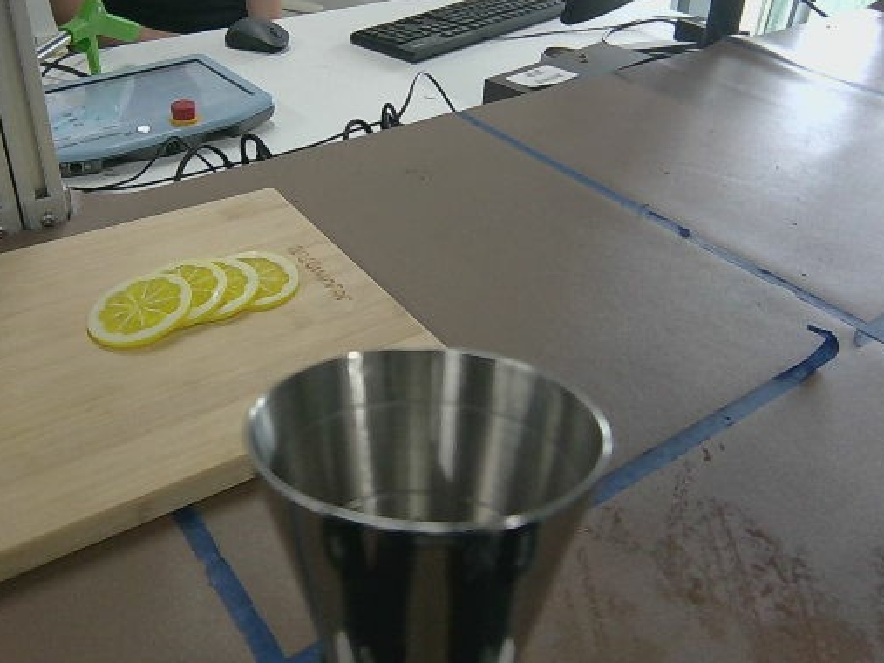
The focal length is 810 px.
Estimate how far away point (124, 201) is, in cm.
59.7
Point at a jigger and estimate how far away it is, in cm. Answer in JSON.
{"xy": [429, 475], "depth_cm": 14.5}
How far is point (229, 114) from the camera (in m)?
0.952
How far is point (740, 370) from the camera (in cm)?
44.8
